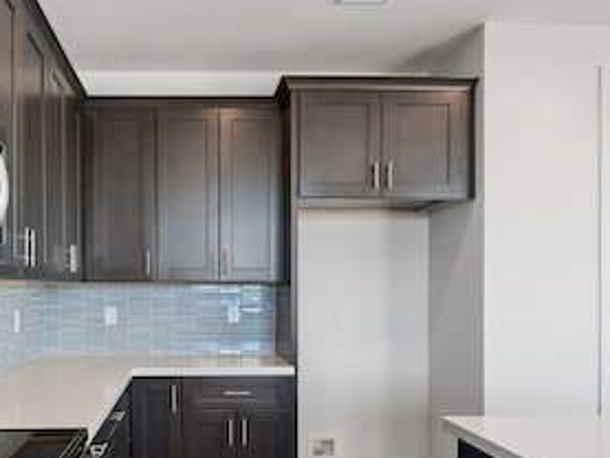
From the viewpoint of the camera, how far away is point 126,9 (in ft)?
9.11

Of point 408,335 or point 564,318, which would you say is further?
point 408,335

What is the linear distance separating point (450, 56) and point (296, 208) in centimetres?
123

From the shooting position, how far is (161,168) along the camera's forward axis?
11.1 feet

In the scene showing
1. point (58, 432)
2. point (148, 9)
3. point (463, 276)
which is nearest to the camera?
point (58, 432)

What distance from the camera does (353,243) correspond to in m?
3.81

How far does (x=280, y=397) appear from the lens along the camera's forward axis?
10.1 ft

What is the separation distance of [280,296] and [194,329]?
1.86 feet

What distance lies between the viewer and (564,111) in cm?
329

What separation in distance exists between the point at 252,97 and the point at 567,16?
157 cm

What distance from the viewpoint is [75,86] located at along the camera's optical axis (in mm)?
3161

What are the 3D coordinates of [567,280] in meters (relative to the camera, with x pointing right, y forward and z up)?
(1.24, 3.19, -0.28)

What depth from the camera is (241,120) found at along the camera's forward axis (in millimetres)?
3490

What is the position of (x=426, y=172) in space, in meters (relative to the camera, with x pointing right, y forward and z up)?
(0.59, 3.30, 0.27)

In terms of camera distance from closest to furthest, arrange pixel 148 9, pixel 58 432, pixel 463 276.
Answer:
pixel 58 432 → pixel 148 9 → pixel 463 276

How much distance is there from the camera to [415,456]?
12.3ft

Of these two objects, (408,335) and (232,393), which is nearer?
(232,393)

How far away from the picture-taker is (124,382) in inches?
99.2

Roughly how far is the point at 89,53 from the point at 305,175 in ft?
4.51

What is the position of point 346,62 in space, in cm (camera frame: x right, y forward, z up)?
(20, 363, 93)

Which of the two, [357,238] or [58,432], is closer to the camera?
[58,432]

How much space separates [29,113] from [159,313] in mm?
1672

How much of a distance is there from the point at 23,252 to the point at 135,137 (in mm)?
1497
